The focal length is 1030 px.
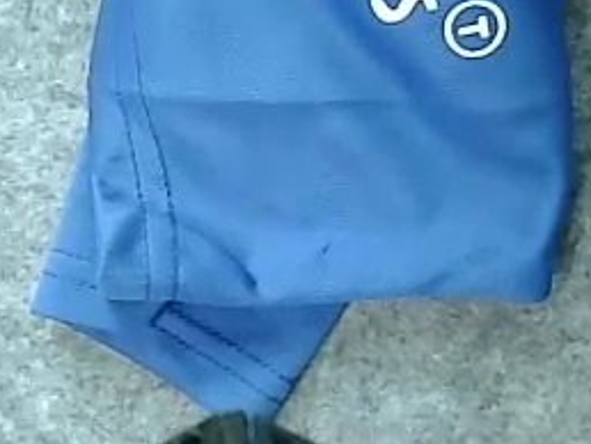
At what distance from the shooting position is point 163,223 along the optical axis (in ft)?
0.787

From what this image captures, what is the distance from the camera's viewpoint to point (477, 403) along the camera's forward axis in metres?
0.251

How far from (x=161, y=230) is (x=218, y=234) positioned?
0.044 feet

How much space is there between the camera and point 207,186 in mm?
241

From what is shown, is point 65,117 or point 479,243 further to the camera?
point 65,117

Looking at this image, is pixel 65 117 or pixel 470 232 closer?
pixel 470 232

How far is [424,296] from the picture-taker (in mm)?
235

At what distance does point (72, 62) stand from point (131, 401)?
0.089 m

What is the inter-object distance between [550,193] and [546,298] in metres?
0.032

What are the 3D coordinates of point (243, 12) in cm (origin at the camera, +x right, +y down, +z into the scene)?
(-1.1, -4.6, 22.8)

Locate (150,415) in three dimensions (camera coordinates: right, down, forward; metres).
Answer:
(-0.038, 0.051, 0.268)

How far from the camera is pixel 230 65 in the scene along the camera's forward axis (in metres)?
0.231

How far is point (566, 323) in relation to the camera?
24.6cm

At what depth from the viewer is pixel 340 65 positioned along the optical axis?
0.227 m

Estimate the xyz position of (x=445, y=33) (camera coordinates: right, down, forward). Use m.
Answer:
(0.031, -0.039, 0.214)

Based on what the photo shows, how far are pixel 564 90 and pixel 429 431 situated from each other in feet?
0.295

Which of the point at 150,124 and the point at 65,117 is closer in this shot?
the point at 150,124

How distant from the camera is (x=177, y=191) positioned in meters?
0.242

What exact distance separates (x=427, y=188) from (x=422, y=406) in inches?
2.26

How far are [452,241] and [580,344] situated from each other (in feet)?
0.141

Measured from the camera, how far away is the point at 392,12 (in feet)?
0.705
